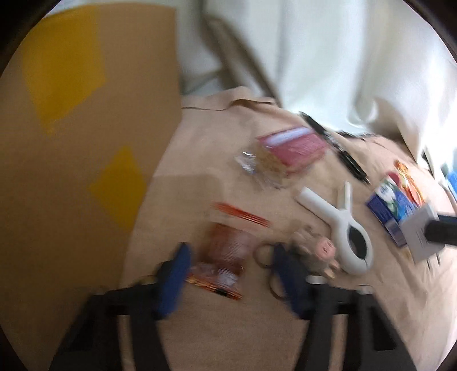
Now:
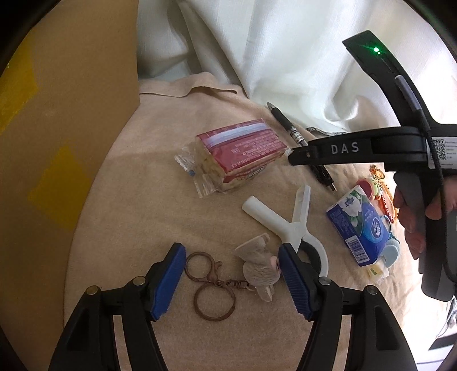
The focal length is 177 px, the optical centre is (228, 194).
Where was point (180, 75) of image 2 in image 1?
[213, 90]
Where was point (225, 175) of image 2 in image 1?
[286, 170]
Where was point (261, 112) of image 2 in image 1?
[296, 120]
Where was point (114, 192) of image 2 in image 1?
[173, 193]
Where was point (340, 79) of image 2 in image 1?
[357, 83]
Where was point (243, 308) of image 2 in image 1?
hidden
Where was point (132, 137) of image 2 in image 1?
[184, 145]
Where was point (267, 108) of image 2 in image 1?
[300, 116]
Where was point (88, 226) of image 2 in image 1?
[147, 226]
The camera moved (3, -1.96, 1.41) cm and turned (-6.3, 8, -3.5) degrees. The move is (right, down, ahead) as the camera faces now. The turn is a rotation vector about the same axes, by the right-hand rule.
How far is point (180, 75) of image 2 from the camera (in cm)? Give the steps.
Match in image 1: (213, 90)
Lens distortion: too large to triangulate
Depth by eye: about 22.7 cm
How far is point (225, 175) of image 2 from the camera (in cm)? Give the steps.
Match in image 1: (286, 170)
Lens distortion: small
Corrected for the turn = (286, 170) rotated by (6.3, -8, 3.5) degrees = (262, 154)
Disparity in x = 262 - 225 = 37 px
Pixels from centre = 262 - 228 = 34 px
Depth = (focal length * move right - pixels from centre * move ahead) / disparity = (177 * 3 - 34 * 1.41) / 37 = (531 - 47.94) / 37 = 483.06 / 37 = 13.1 cm
